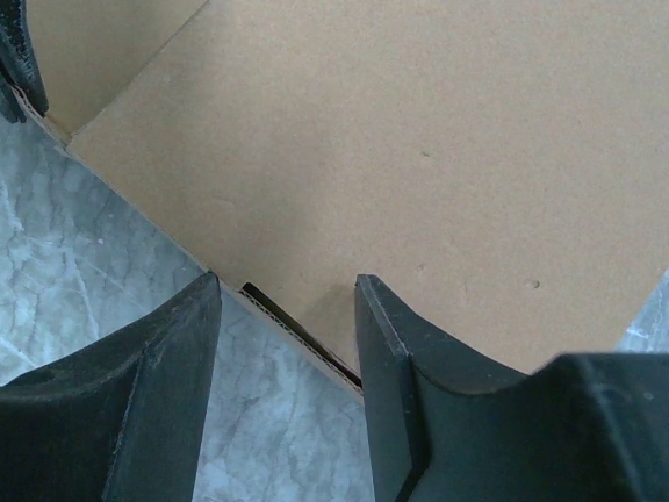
the plain brown corrugated cardboard box at x=460, y=123 lateral side vs the fingertips: Right
jaw tips to the plain brown corrugated cardboard box at x=460, y=123 forward along the gripper's pointing direction: 46 mm
